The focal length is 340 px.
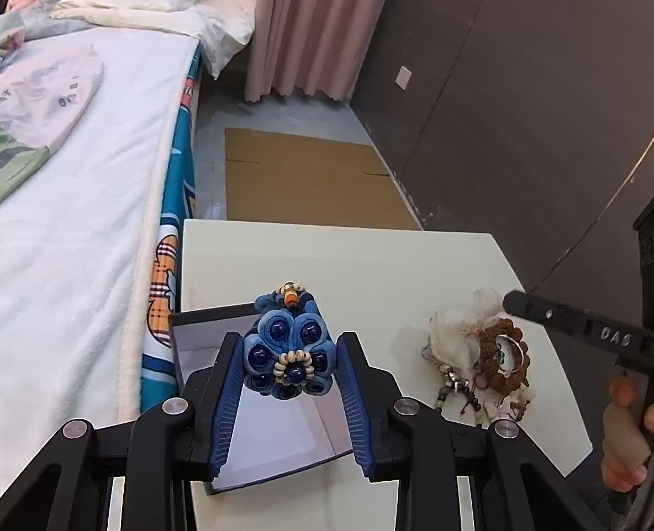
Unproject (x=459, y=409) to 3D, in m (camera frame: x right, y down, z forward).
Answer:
(0.130, 0.137, 0.288)

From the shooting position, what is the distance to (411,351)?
1.033 feet

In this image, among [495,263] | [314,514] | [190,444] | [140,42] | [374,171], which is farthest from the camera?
[374,171]

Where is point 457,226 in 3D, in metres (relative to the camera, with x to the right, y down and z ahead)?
(0.428, -0.125, 1.052)

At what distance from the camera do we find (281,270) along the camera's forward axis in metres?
0.326

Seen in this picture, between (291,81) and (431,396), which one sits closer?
(431,396)

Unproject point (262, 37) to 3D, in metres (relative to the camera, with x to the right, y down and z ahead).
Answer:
(-0.238, -0.922, 1.130)

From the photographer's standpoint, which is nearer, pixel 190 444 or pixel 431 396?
pixel 190 444

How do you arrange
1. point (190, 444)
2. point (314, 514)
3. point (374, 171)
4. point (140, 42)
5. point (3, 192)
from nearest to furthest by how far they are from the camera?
point (190, 444)
point (314, 514)
point (3, 192)
point (140, 42)
point (374, 171)

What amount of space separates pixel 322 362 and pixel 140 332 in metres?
0.190

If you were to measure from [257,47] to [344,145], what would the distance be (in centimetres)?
57.8

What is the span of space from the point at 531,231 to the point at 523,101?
0.357 m

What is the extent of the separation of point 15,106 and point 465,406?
712 mm

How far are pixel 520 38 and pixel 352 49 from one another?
92.8 cm

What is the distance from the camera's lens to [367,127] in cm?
159.0

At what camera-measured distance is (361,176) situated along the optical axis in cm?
131.9

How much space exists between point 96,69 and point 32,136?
274 millimetres

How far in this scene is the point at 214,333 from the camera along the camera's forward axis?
216 millimetres

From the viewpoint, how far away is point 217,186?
1.039 metres

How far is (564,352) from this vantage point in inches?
25.72

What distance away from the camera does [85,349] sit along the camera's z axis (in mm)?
204

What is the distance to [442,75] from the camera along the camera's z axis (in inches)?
41.51

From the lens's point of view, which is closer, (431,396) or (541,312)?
(541,312)
